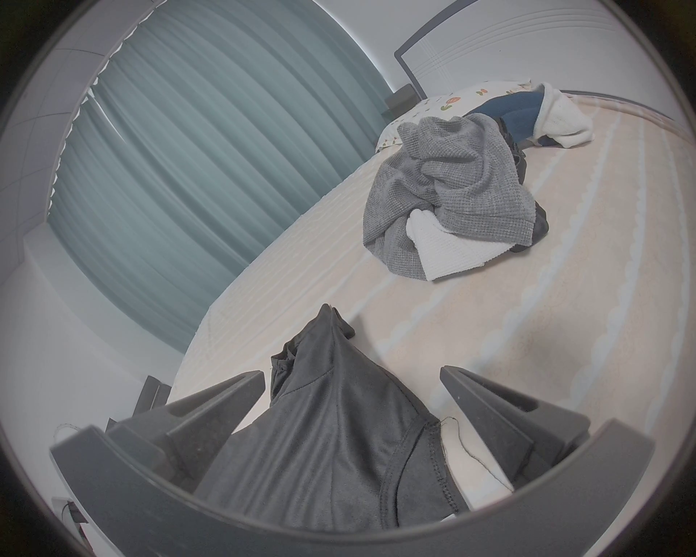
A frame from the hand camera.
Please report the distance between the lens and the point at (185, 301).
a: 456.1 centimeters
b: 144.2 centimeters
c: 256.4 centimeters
b
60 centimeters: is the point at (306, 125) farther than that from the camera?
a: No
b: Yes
b
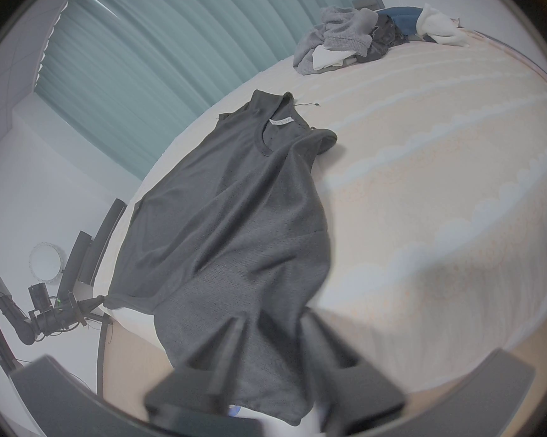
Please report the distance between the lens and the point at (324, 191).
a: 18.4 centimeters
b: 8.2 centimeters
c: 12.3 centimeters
c
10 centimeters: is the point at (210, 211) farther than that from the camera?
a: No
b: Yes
b
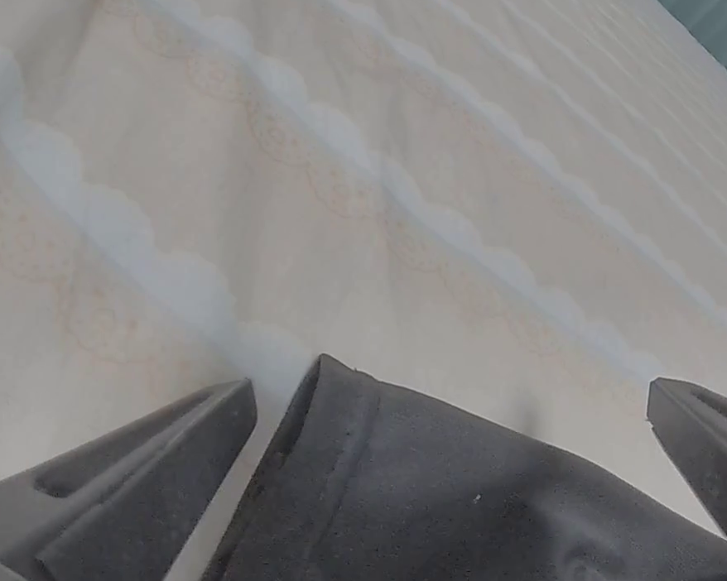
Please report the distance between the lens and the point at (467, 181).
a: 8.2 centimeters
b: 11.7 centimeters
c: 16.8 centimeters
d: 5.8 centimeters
c
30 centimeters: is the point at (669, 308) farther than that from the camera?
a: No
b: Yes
a
